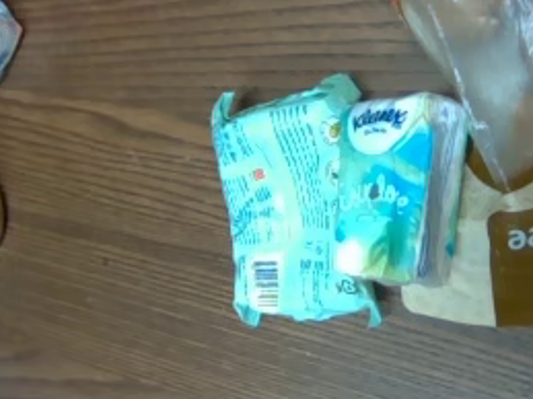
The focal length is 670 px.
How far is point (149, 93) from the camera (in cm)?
36.7
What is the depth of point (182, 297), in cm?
38.1
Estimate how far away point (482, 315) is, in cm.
29.5
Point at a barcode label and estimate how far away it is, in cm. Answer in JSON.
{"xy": [262, 264], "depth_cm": 33.4}
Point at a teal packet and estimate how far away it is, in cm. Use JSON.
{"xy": [276, 140], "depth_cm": 30.4}
